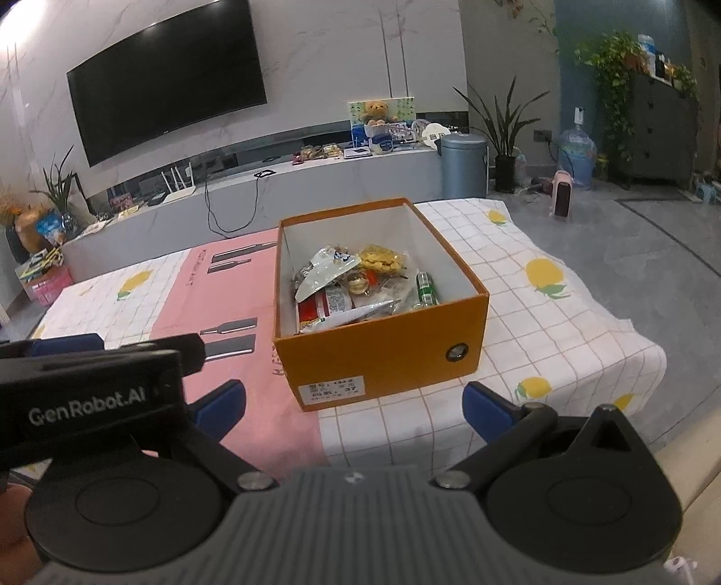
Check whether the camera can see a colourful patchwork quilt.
No
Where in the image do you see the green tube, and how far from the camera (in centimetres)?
<426, 288>, 45.9 centimeters
